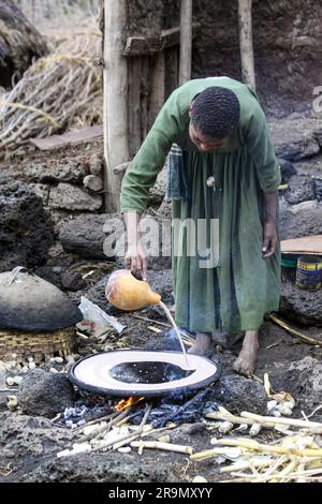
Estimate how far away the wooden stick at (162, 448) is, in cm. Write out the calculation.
Edges: (130, 443), (193, 450)
Real span ≈ 30.2 cm
Apparent span = √((193 − 130)² + (450 − 443)²) = 63 px
Focal length ≈ 920 px
Distance = focal length × real span ÷ apparent span = 920 × 30.2 ÷ 63 = 441.0 cm
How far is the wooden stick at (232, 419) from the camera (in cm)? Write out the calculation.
Edges: (205, 414), (253, 422)
Real span ≈ 25.0 cm
Apparent span = √((253 − 205)² + (422 − 414)²) = 49 px
Distance = focal length × real span ÷ apparent span = 920 × 25.0 ÷ 49 = 469.4 cm
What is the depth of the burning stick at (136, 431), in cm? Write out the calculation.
Edges: (151, 404), (113, 449)
Real span ≈ 29.1 cm
Apparent span = √((151 − 113)² + (449 − 404)²) = 59 px
Distance = focal length × real span ÷ apparent span = 920 × 29.1 ÷ 59 = 453.8 cm
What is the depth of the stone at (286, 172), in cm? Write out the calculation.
Edges: (282, 158), (285, 183)
Real span ≈ 21.1 cm
Apparent span = √((285 − 282)² + (183 − 158)²) = 25 px
Distance = focal length × real span ÷ apparent span = 920 × 21.1 ÷ 25 = 776.5 cm
